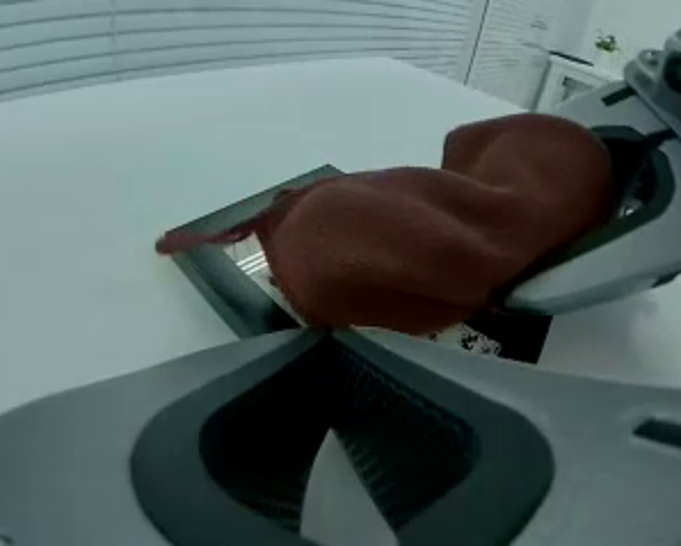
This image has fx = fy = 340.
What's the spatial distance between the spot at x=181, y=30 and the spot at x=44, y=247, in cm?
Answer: About 34.4 centimeters, straight-line.
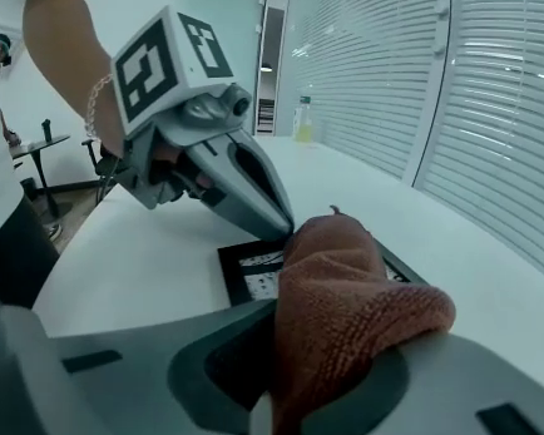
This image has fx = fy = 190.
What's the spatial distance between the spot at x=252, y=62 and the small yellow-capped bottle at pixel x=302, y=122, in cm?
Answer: About 154.0 centimeters, straight-line.
